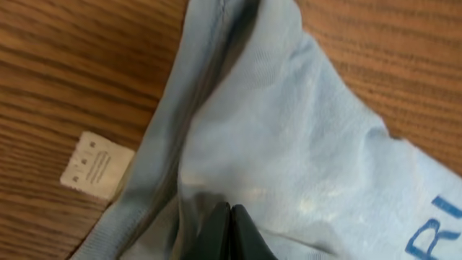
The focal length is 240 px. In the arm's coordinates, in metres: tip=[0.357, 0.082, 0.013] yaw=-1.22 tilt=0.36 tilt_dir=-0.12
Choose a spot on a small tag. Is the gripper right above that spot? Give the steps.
Small tag: pixel (99, 159)
Spot straight below the gripper: (224, 198)
Offset right in the picture ≈ -0.055 m
Offset up in the picture ≈ 0.018 m
Picture right, in the arm's axes = (cos(yaw), sin(yaw)) = (cos(-1.22), sin(-1.22)) = (0.344, -0.939)
Picture up, in the arm's axes = (-sin(yaw), cos(yaw)) = (0.939, 0.344)
Move = offset right × picture right + offset up × picture up = -0.055 × (0.344, -0.939) + 0.018 × (0.939, 0.344) = (-0.002, 0.058) m
New position = tip + move = (0.357, 0.082) + (-0.002, 0.058) = (0.355, 0.140) m
Length of the move = √((-0.002)² + 0.058²) = 0.058 m
Lined up (within 0.02 m)? 0.058 ≥ 0.02, so no
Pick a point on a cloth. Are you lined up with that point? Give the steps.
Cloth: pixel (267, 141)
Spot straight below the gripper: (224, 198)
Offset right in the picture ≈ 0.020 m
Offset up in the picture ≈ 0.027 m
Picture right, in the arm's axes = (cos(yaw), sin(yaw)) = (cos(-1.22), sin(-1.22)) = (0.344, -0.939)
Picture up, in the arm's axes = (-sin(yaw), cos(yaw)) = (0.939, 0.344)
Move = offset right × picture right + offset up × picture up = 0.020 × (0.344, -0.939) + 0.027 × (0.939, 0.344) = (0.032, -0.009) m
New position = tip + move = (0.357, 0.082) + (0.032, -0.009) = (0.389, 0.073) m
Length of the move = √(0.032² + (-0.009)²) = 0.033 m
Lined up (within 0.02 m)? 0.033 ≥ 0.02, so no
